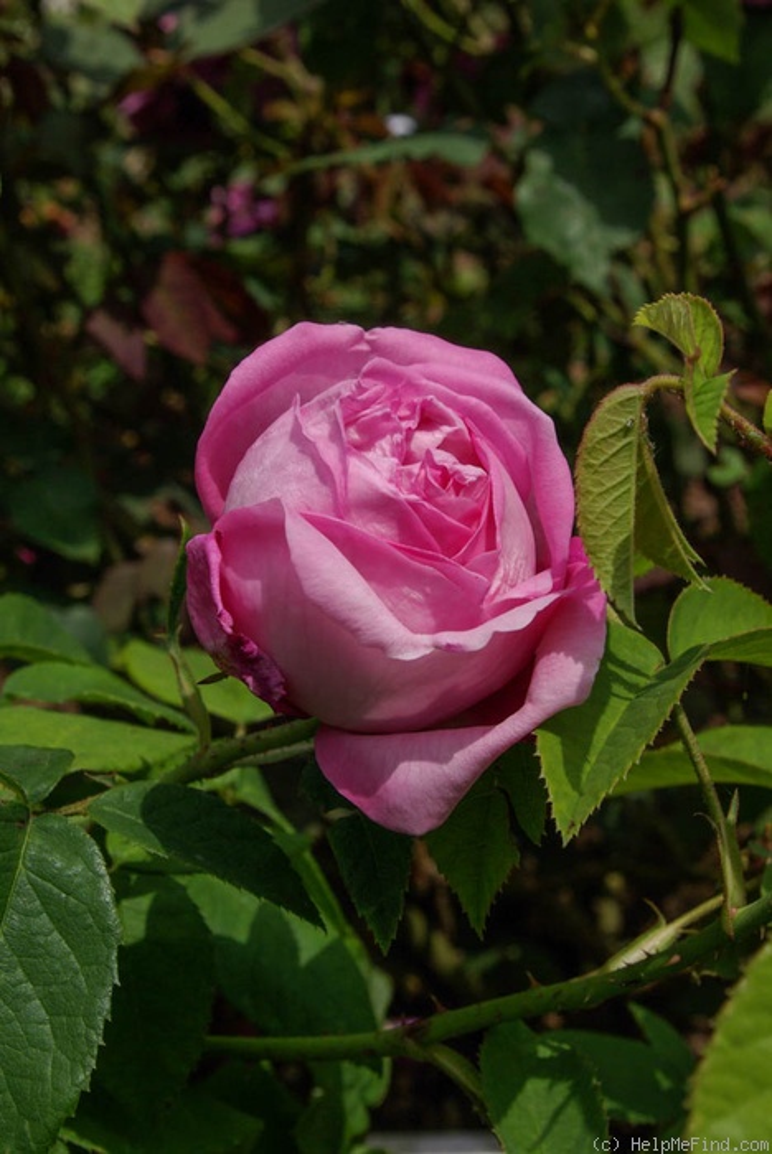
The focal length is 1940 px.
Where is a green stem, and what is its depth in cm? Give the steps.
Location: (716, 821)
Edges: (680, 704), (731, 930)
Span in pixels = sqrt((731 - 680)^2 + (930 - 704)^2) = 232 px
Physical span ≈ 4.0 cm
Distance from the camera = focal length * physical span / span in pixels = 1940 * 4.0 / 232 = 33.4 cm
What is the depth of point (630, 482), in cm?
30.5
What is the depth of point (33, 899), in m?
0.32
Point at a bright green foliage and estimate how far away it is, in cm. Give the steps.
Location: (611, 492)
Edges: (614, 389), (621, 612)
Span in pixels = sqrt((621 - 614)^2 + (612 - 389)^2) = 223 px
Physical span ≈ 3.5 cm
Distance from the camera = focal length * physical span / span in pixels = 1940 * 3.5 / 223 = 30.4 cm
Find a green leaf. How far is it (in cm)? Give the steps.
Location: (157, 999)
Edges: (144, 1118), (170, 881)
Span in pixels = sqrt((170 - 144)^2 + (1118 - 881)^2) = 238 px
Physical span ≈ 4.7 cm
Distance from the camera = focal length * physical span / span in pixels = 1940 * 4.7 / 238 = 38.3 cm
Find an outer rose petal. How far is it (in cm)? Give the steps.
Location: (469, 750)
Edges: (360, 806), (604, 625)
Span in pixels = sqrt((604 - 360)^2 + (806 - 625)^2) = 304 px
Physical span ≈ 4.8 cm
Distance from the camera = focal length * physical span / span in pixels = 1940 * 4.8 / 304 = 30.6 cm
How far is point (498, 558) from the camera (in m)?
0.31
